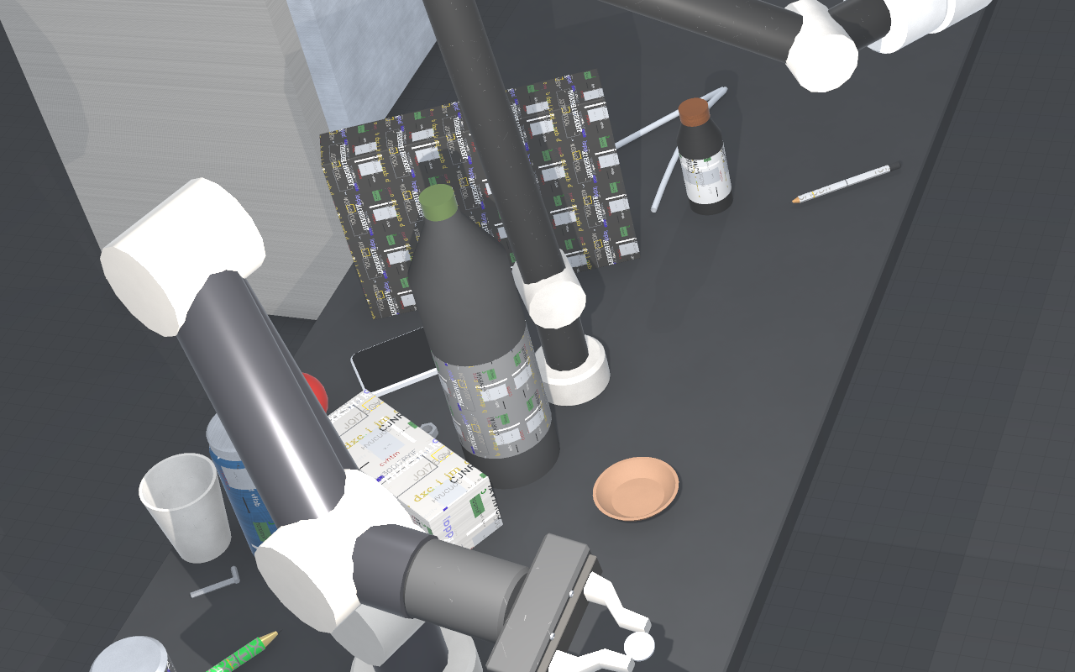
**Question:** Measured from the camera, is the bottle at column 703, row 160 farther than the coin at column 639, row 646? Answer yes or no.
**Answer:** Yes.

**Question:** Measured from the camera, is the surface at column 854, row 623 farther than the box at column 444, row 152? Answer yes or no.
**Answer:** Yes.

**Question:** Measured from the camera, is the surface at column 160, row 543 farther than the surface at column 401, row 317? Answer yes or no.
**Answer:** Yes.

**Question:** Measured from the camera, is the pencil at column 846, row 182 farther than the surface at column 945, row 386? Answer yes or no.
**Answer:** No.

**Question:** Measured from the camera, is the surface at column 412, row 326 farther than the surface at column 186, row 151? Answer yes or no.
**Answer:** No.

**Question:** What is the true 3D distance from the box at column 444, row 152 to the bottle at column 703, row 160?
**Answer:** It's about 0.27 meters.

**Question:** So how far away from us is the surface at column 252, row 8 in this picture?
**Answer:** It's roughly 3.00 meters from the lens.

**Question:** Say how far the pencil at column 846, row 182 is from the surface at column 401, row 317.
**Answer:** About 0.47 meters, straight-line.

